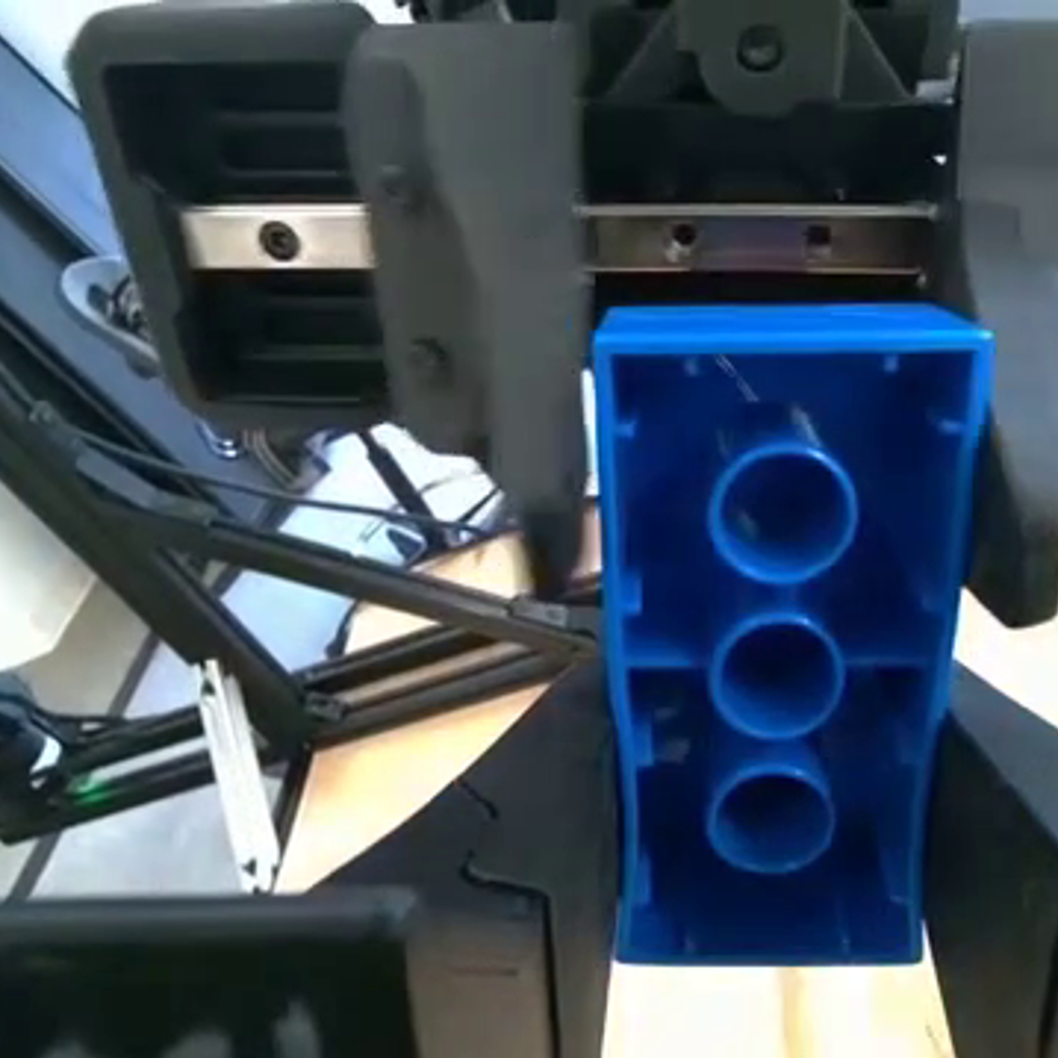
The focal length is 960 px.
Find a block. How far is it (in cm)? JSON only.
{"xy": [791, 414], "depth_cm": 8.3}
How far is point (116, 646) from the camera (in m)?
2.832
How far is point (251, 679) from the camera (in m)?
0.648
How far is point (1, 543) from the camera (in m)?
2.889
